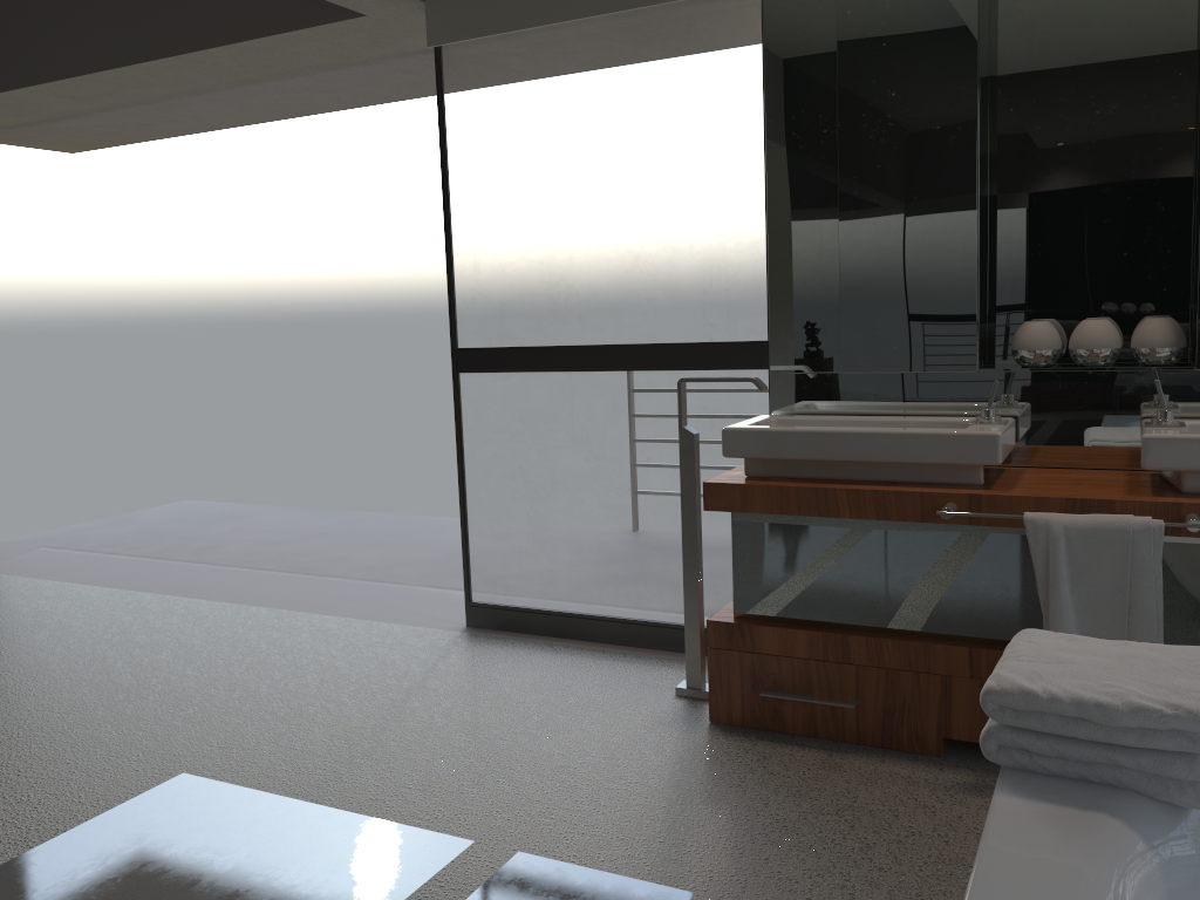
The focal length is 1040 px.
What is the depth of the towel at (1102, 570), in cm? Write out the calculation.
Endpoints: (1036, 577), (1162, 577)
Actual size ≈ 29.6 cm
Size in the image = 1162 - 1036 = 126 px
Depth = focal length × actual size / size in the image = 1040 × 29.6 / 126 = 244.3 cm
